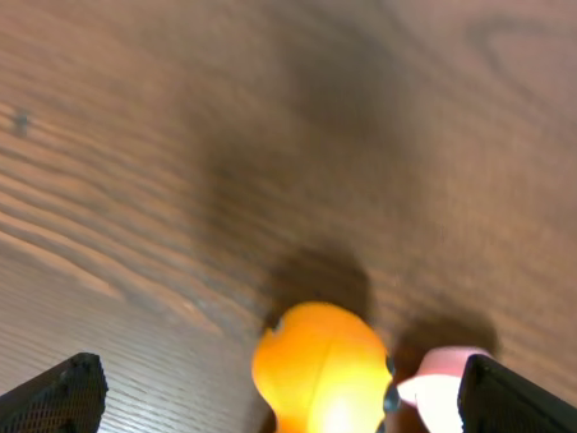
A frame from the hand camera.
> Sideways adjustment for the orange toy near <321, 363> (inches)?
Right: 0.8 inches.
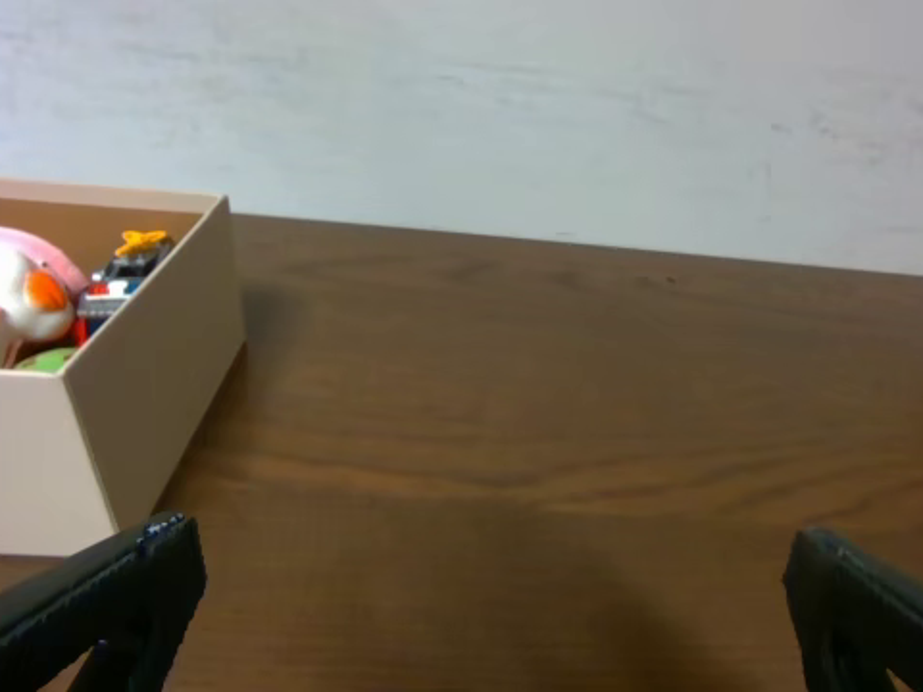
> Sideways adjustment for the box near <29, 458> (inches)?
Left: 7.1 inches.
